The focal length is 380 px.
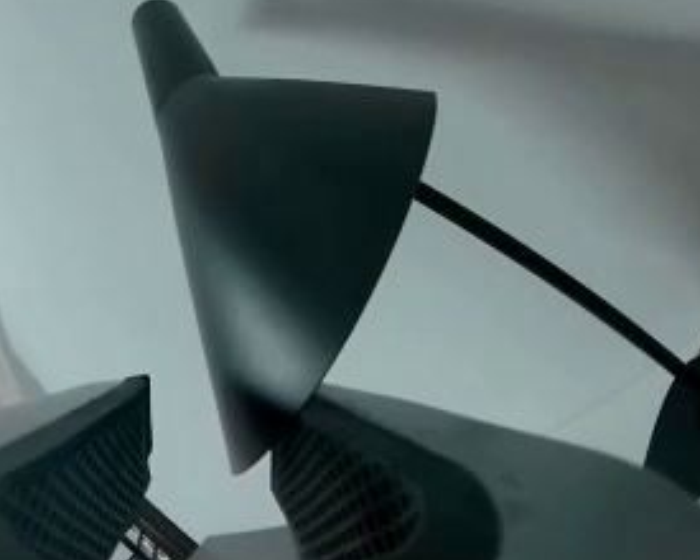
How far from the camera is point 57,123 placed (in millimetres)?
398

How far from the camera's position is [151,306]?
0.550 meters

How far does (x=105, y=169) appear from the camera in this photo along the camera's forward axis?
1.354 feet

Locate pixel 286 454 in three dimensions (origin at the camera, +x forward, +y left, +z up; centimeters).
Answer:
(10.9, 1.6, -5.0)

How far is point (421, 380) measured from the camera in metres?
0.408

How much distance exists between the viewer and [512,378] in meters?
0.366

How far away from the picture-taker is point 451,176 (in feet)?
0.915

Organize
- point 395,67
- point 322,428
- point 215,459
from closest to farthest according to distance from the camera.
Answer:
point 322,428, point 395,67, point 215,459

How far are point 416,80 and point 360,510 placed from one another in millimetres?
244

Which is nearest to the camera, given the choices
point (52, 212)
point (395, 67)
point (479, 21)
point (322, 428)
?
point (322, 428)

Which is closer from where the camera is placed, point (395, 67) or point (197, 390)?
point (395, 67)

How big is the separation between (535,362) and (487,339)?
0.158ft

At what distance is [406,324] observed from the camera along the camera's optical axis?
14.70 inches

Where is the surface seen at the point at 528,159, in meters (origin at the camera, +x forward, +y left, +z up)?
(0.253, -0.121, 0.074)

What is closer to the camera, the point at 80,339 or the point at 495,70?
the point at 495,70

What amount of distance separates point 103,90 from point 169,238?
201 millimetres

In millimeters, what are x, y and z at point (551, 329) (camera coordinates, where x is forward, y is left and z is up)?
(324, -163, -43)

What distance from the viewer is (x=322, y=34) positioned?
241 millimetres

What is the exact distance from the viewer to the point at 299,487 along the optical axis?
105 mm

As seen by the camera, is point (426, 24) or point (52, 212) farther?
point (52, 212)

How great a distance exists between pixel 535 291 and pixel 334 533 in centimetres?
26.3

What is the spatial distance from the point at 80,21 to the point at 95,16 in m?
0.031

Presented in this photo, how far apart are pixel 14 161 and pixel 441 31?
747mm
